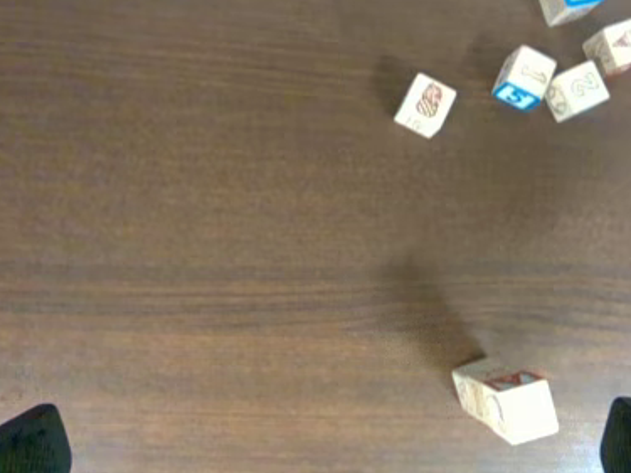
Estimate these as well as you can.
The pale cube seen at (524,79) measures 4cm across.
